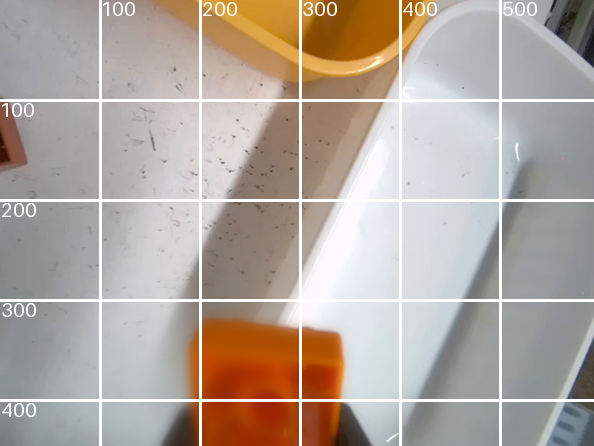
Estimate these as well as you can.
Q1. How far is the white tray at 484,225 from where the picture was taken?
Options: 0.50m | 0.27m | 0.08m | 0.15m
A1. 0.27m

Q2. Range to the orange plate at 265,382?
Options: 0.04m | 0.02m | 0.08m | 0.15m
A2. 0.08m

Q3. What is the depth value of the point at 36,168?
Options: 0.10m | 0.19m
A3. 0.19m

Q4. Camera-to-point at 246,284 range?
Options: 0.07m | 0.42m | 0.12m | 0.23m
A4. 0.23m

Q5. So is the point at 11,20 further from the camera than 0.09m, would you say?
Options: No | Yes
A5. Yes

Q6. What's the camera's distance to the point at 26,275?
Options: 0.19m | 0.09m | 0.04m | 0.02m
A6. 0.19m

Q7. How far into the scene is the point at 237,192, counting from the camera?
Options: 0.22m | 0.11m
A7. 0.22m

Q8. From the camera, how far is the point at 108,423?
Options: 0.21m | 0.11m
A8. 0.21m

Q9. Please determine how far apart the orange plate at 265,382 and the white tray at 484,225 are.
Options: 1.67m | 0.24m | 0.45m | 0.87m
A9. 0.24m

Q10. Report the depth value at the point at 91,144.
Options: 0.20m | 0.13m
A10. 0.20m

